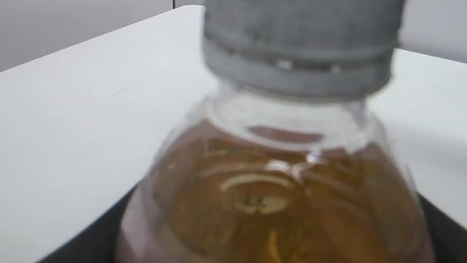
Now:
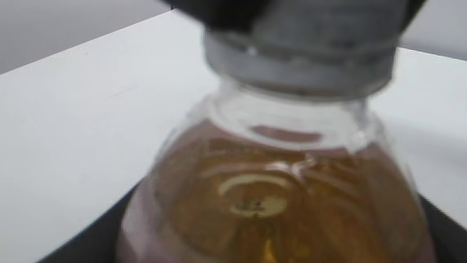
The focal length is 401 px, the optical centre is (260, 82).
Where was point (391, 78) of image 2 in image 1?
[389, 78]
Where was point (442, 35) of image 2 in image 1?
[438, 36]
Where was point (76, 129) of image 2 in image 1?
[76, 129]
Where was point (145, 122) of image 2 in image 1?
[146, 122]
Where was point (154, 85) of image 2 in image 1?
[153, 85]
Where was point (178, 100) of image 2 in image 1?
[178, 100]
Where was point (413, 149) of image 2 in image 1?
[412, 149]
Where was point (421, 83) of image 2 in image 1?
[418, 83]
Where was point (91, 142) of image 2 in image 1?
[91, 143]
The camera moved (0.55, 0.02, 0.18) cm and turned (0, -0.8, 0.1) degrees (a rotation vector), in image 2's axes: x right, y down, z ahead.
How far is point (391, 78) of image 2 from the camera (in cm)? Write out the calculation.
Same point in image 1: (389, 78)
Lens distortion: small
Without the rotation = (389, 78) rotated by (0, 0.8, -0.1) degrees = (395, 78)
Disparity in x = 395 - 391 = 4 px, too small to triangulate
Depth ≈ 48.7 cm
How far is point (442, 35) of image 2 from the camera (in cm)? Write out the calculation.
Same point in image 1: (438, 36)
Lens distortion: small
Without the rotation = (438, 36) rotated by (0, 0.8, -0.1) degrees = (445, 35)
Disparity in x = 445 - 442 = 3 px, too small to triangulate
Depth ≈ 58.1 cm
